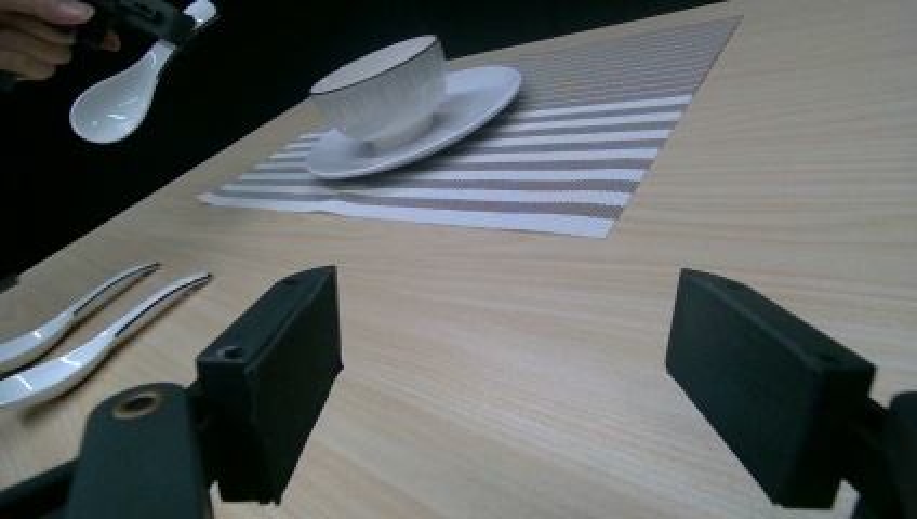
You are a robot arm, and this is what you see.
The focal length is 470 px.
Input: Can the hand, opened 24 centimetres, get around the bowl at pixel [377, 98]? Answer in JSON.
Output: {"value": true}
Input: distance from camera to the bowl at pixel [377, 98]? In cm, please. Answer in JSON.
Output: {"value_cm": 34.4}
